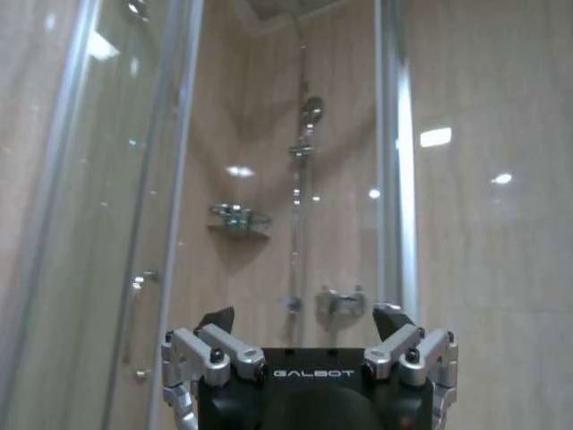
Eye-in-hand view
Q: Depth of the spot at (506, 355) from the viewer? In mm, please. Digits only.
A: 908
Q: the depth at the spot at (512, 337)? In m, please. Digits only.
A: 0.912
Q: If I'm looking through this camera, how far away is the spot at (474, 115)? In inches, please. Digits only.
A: 43.6
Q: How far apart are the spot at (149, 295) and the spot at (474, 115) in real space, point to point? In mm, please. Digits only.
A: 1187
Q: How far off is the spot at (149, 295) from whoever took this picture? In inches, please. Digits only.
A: 22.3
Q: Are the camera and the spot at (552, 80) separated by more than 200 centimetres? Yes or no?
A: No
